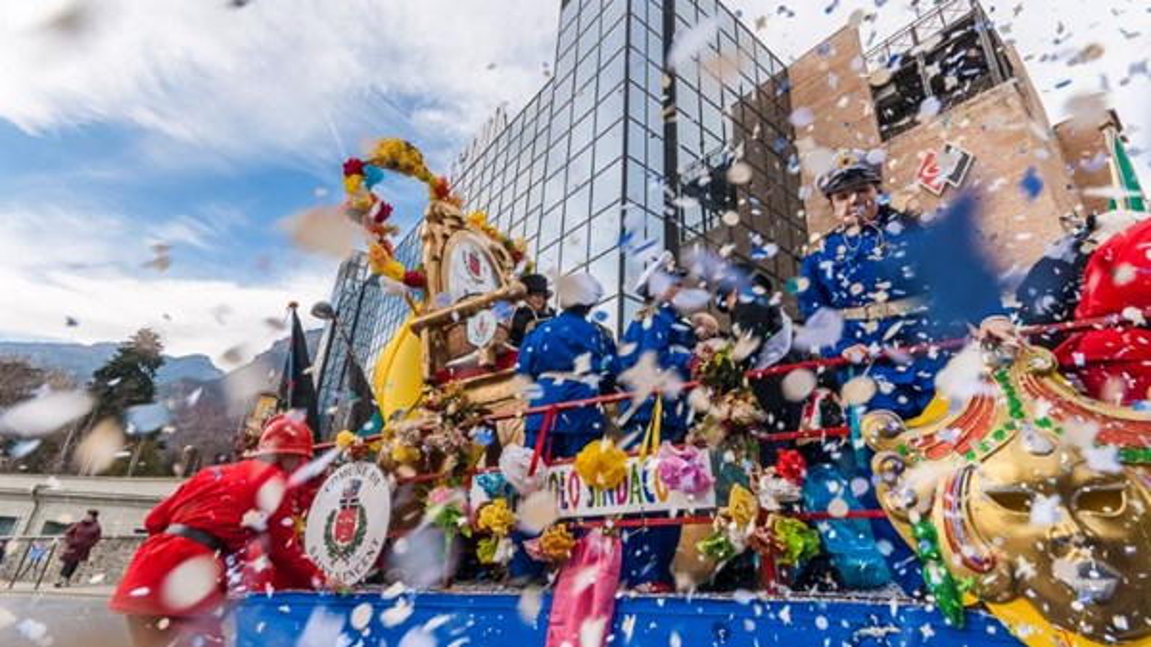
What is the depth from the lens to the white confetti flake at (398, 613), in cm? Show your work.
Edges: (383, 625), (412, 601)
Physical span across the view ≈ 20.6 cm
Apparent span = √((412 - 383)² + (625 - 601)²) = 38 px
Focal length ≈ 590 px
Distance = focal length · physical span / apparent span = 590 · 20.6 / 38 = 319.8 cm
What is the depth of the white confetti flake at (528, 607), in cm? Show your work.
Edges: (534, 586), (525, 622)
Physical span across the view ≈ 17.3 cm
Apparent span = √((534 - 525)² + (622 - 586)²) = 37 px
Distance = focal length · physical span / apparent span = 590 · 17.3 / 37 = 275.9 cm
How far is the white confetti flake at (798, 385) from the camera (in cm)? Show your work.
Edges: (780, 385), (816, 385)
Physical span across the view ≈ 19.4 cm
Apparent span = 816 - 780 = 36 px
Distance = focal length · physical span / apparent span = 590 · 19.4 / 36 = 317.9 cm
